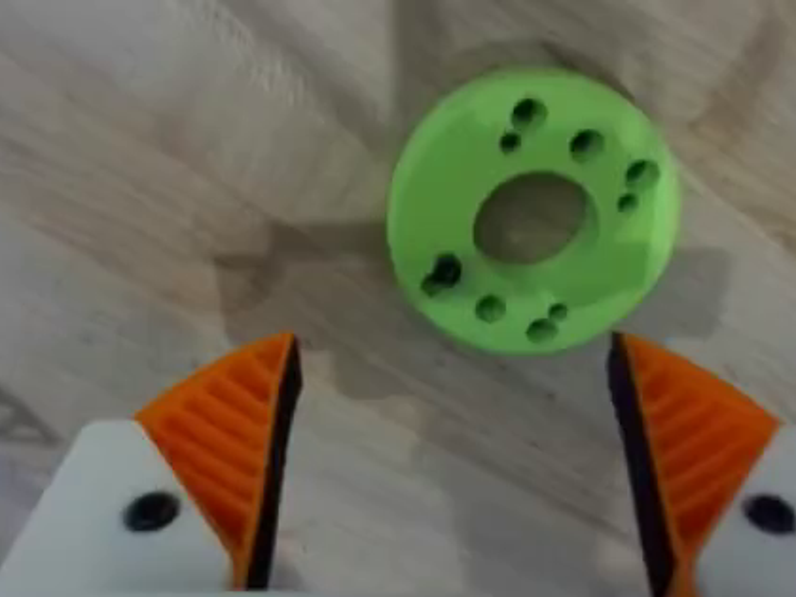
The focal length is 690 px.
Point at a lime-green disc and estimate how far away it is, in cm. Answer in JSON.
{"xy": [527, 122], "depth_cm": 19.4}
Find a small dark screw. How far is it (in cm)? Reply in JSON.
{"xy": [152, 510], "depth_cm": 15.2}
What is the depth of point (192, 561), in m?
0.14
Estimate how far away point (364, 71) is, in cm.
19.8
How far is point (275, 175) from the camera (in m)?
0.21
